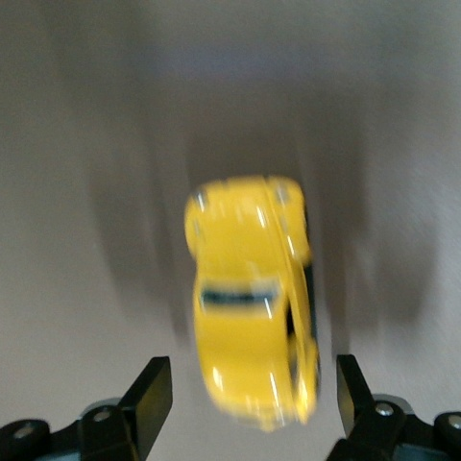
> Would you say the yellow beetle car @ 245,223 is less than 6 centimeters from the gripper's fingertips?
No.
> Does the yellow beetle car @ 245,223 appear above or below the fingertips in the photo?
Above.
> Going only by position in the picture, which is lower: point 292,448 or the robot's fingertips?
Point 292,448.
